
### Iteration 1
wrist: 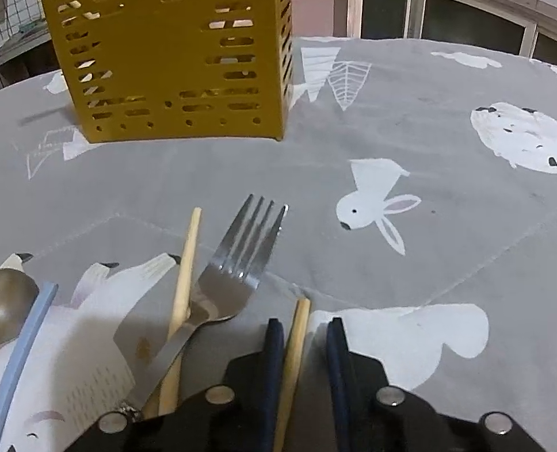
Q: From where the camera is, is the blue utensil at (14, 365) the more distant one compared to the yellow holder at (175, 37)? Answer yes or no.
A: no

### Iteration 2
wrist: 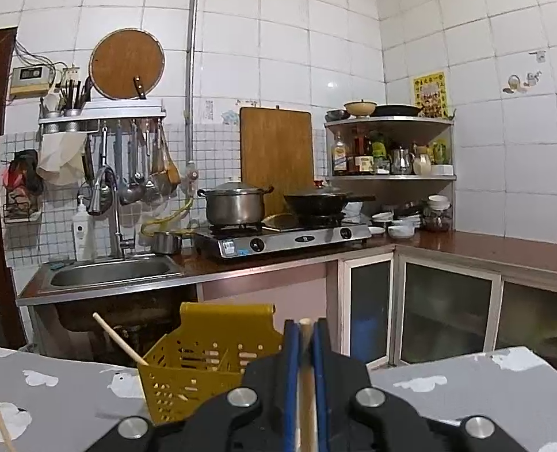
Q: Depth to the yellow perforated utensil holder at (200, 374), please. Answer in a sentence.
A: The yellow perforated utensil holder at (200, 374) sits 301 millimeters from the camera.
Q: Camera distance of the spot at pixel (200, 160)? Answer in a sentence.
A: The spot at pixel (200, 160) sits 1687 millimeters from the camera.
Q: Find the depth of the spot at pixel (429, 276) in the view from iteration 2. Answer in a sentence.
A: The depth of the spot at pixel (429, 276) in the view from iteration 2 is 1416 millimeters.
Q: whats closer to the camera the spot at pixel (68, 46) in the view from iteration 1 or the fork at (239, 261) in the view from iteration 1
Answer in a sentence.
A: In the depth comparison of the spot at pixel (68, 46) in the view from iteration 1 and the fork at (239, 261) in the view from iteration 1, the closer one is the fork at (239, 261) in the view from iteration 1.

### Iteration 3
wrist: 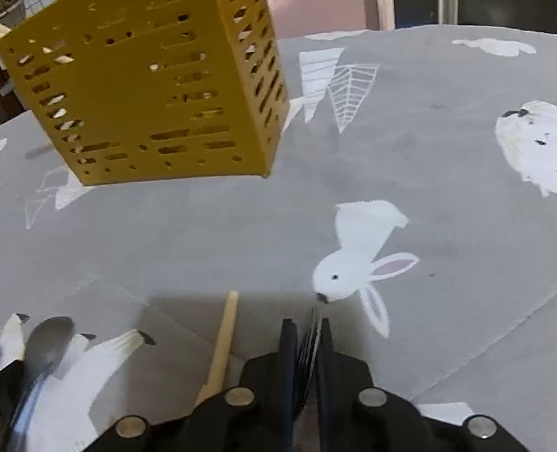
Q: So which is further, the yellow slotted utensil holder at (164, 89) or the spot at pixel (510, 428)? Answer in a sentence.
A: Comparing how far the yellow slotted utensil holder at (164, 89) and the spot at pixel (510, 428) are from the camera, the farther is the yellow slotted utensil holder at (164, 89).
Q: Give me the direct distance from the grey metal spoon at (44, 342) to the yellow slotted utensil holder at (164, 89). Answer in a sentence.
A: In the real scene, the grey metal spoon at (44, 342) and the yellow slotted utensil holder at (164, 89) are separated by 146 millimeters, point to point.
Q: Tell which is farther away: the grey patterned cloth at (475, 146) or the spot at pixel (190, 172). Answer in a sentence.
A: When the grey patterned cloth at (475, 146) and the spot at pixel (190, 172) are compared by camera distance, the farther is the spot at pixel (190, 172).
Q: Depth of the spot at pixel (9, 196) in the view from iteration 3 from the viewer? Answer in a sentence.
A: The estimated depth of the spot at pixel (9, 196) in the view from iteration 3 from the camera is 257 millimeters.
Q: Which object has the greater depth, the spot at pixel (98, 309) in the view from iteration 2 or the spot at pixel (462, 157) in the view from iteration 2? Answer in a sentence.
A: Ranking the spot at pixel (98, 309) in the view from iteration 2 and the spot at pixel (462, 157) in the view from iteration 2 by depth, the farther comes out as the spot at pixel (462, 157) in the view from iteration 2.

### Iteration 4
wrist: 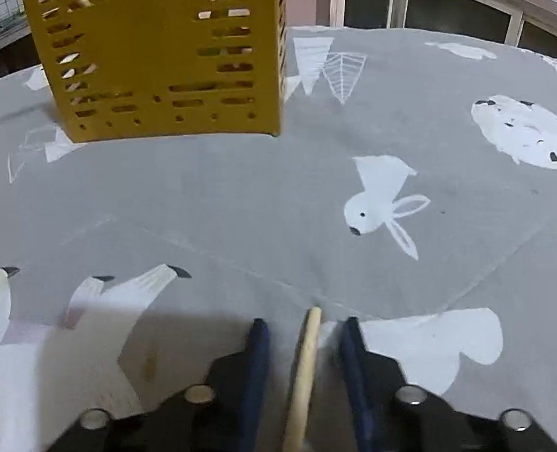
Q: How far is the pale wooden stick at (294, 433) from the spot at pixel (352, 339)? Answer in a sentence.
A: The straight-line distance between the pale wooden stick at (294, 433) and the spot at pixel (352, 339) is 36 millimeters.
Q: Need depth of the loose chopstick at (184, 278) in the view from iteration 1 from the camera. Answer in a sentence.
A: The loose chopstick at (184, 278) in the view from iteration 1 lies at roughly 142 millimeters from the camera.

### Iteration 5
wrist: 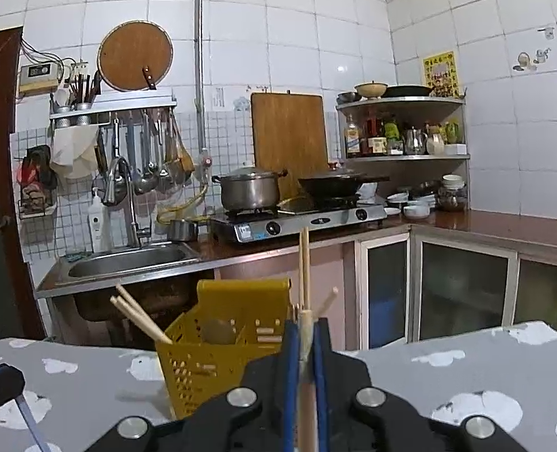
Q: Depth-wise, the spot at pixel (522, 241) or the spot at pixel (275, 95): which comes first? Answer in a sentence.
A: Between the spot at pixel (522, 241) and the spot at pixel (275, 95), the one that comes first in depth is the spot at pixel (522, 241).
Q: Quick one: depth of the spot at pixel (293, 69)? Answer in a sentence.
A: The spot at pixel (293, 69) lies at roughly 1841 millimeters from the camera.
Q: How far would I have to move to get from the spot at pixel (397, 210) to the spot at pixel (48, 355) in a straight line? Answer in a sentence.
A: Measured point to point, the spot at pixel (397, 210) and the spot at pixel (48, 355) are 1696 millimeters apart.

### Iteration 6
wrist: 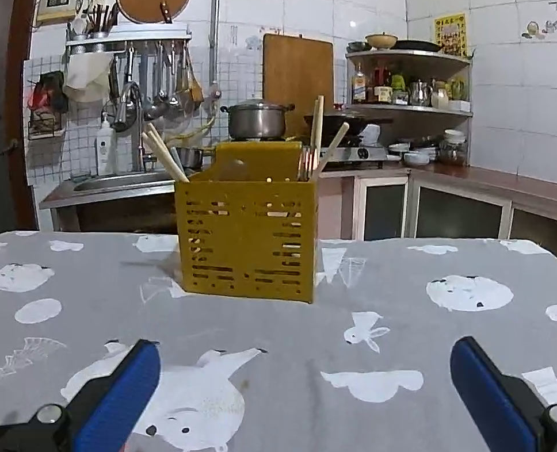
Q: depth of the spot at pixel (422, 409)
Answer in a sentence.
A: From the viewpoint of this photo, the spot at pixel (422, 409) is 209 millimeters away.
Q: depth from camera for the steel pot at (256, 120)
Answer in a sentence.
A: In this image, the depth of the steel pot at (256, 120) is roughly 1394 millimeters.
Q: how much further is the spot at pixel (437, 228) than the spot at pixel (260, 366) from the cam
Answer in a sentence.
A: The distance from the camera to the spot at pixel (437, 228) exceeds that to the spot at pixel (260, 366) by 1227 millimeters.
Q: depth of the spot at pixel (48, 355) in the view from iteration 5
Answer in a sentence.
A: Measured from the camera, the spot at pixel (48, 355) in the view from iteration 5 is 504 millimeters away.
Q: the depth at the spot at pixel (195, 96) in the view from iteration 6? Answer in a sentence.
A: The camera is separated from the spot at pixel (195, 96) in the view from iteration 6 by 1555 millimeters.
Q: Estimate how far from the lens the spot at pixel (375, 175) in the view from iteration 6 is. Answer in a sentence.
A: From where the picture was taken, the spot at pixel (375, 175) in the view from iteration 6 is about 1488 millimeters away.
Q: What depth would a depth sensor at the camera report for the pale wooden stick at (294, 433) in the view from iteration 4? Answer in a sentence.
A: Measured from the camera, the pale wooden stick at (294, 433) in the view from iteration 4 is 99 millimeters away.
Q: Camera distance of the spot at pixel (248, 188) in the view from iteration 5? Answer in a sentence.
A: The depth of the spot at pixel (248, 188) in the view from iteration 5 is 1388 millimeters.
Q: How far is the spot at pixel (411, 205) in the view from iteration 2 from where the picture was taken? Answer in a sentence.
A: In camera coordinates, the spot at pixel (411, 205) in the view from iteration 2 has a depth of 2028 millimeters.
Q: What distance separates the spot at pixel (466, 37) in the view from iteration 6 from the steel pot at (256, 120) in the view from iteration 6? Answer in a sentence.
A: The segment joining the spot at pixel (466, 37) in the view from iteration 6 and the steel pot at (256, 120) in the view from iteration 6 has a length of 1406 millimeters.
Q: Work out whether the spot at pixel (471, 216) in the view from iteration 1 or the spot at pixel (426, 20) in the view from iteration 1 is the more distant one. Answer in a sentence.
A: Of the spot at pixel (471, 216) in the view from iteration 1 and the spot at pixel (426, 20) in the view from iteration 1, the camera is farther from the spot at pixel (426, 20) in the view from iteration 1.
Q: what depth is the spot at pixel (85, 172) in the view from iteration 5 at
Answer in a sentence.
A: The spot at pixel (85, 172) in the view from iteration 5 appears at a camera distance of 1336 millimeters.
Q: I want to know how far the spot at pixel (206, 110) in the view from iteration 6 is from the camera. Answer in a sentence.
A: The spot at pixel (206, 110) in the view from iteration 6 is at a depth of 1639 millimeters.
